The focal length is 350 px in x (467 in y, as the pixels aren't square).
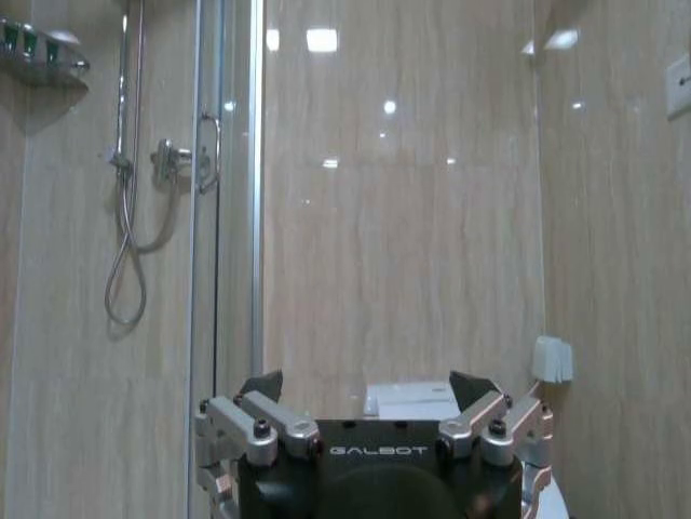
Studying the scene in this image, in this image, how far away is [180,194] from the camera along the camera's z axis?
1.328 meters

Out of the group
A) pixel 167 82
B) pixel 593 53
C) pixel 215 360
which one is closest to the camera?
pixel 215 360

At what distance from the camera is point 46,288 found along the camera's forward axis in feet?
4.172

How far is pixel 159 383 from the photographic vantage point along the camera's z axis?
1.270 m

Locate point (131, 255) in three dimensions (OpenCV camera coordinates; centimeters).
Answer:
(-81.1, -2.1, 129.9)

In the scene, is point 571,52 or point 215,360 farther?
point 571,52

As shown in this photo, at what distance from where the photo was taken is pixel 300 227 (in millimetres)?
1342

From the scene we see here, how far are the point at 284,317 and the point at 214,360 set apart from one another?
430 millimetres

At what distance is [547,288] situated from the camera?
4.418 feet

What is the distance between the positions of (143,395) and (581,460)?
1529 mm

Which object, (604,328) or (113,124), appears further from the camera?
(113,124)

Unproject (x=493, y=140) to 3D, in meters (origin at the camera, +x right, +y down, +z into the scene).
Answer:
(0.585, -0.372, 1.410)

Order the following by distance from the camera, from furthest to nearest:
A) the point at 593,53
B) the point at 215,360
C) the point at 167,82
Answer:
the point at 167,82 > the point at 593,53 > the point at 215,360

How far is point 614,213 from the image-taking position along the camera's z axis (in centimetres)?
102.6

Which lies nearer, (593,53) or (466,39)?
(593,53)

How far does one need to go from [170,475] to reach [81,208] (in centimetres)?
80.8

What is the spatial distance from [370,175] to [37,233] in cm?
125.0

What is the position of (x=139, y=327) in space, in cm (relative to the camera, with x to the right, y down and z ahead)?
(-76.9, 17.6, 128.2)

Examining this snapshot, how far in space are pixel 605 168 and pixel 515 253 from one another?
389mm

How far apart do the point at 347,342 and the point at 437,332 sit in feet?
1.143

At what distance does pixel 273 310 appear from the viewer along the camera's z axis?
131.5cm

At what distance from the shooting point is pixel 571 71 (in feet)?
3.991

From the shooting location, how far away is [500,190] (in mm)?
1396
